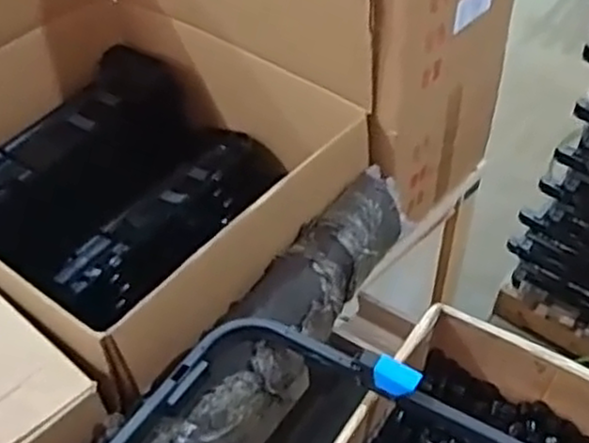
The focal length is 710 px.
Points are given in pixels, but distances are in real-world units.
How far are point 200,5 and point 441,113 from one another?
0.436 meters

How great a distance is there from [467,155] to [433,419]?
583mm

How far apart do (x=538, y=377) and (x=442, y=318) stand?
15.3 cm

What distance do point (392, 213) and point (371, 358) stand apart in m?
0.350

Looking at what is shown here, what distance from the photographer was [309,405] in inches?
42.84

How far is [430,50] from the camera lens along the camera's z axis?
3.481 ft

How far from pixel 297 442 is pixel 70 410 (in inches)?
14.57

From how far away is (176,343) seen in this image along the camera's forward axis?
0.936m

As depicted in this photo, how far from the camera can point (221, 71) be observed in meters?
1.322

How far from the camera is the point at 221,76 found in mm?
1328

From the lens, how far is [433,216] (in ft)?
4.577

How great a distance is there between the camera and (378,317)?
1234mm

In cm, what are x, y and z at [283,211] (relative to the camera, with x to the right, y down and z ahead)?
(-1.2, -1.0, 102.5)

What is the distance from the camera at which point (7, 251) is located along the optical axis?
43.41 inches

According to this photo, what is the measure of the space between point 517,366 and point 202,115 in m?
0.738

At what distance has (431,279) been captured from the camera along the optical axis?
60.58 inches

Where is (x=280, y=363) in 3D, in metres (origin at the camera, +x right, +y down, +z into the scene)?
(-0.017, 0.187, 0.915)

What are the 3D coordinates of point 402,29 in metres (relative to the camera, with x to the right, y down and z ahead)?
(0.150, -0.252, 1.000)
